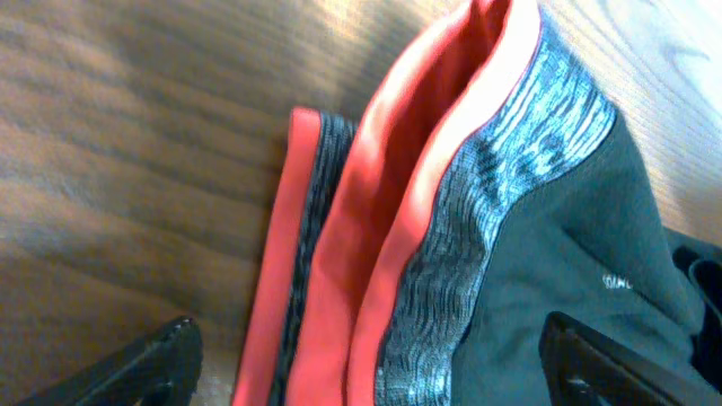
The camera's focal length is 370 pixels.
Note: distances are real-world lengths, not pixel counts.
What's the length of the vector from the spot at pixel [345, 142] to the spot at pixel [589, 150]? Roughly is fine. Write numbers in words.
seventy-three millimetres
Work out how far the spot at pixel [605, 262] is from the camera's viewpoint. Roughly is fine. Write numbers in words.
one hundred eighty millimetres
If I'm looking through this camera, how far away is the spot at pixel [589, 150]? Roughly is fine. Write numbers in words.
one hundred four millimetres
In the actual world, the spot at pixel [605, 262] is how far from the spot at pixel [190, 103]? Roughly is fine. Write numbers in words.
one hundred ninety-six millimetres
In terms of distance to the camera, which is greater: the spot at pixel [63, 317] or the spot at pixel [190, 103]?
the spot at pixel [190, 103]
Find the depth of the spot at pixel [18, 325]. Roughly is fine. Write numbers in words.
eighty-six millimetres
